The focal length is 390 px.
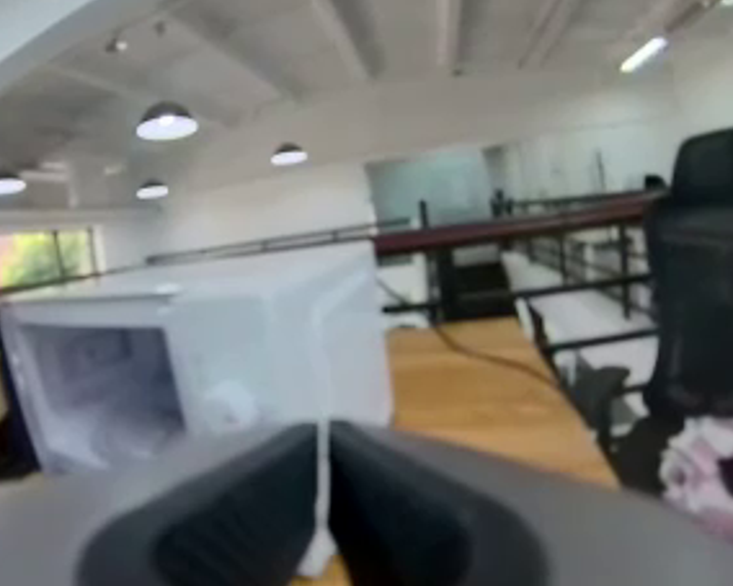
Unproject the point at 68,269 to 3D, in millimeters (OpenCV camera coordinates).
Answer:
(-4519, -222, 4924)

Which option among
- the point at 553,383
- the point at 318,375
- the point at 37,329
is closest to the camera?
the point at 318,375

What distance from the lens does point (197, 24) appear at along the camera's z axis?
3.073m

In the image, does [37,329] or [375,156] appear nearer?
[37,329]

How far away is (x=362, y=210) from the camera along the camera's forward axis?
5354mm

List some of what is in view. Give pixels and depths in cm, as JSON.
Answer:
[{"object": "wooden table", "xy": [455, 370], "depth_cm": 69.9}, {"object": "microwave", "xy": [197, 334], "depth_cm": 25.8}]

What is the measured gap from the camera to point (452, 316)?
1.171 meters

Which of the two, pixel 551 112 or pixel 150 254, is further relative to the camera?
pixel 150 254

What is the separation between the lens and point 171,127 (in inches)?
115.38

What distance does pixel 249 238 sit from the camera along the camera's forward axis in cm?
548.6

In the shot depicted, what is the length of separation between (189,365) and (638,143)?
250.54 inches

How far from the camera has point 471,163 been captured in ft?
17.343

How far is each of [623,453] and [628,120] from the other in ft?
18.785

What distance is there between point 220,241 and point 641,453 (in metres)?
5.612

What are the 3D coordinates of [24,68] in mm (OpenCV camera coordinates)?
(-1774, -1117, 1345)

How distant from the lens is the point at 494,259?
216.02 inches

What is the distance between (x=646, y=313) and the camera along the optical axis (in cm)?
244.3

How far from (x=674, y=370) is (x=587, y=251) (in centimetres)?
306.8
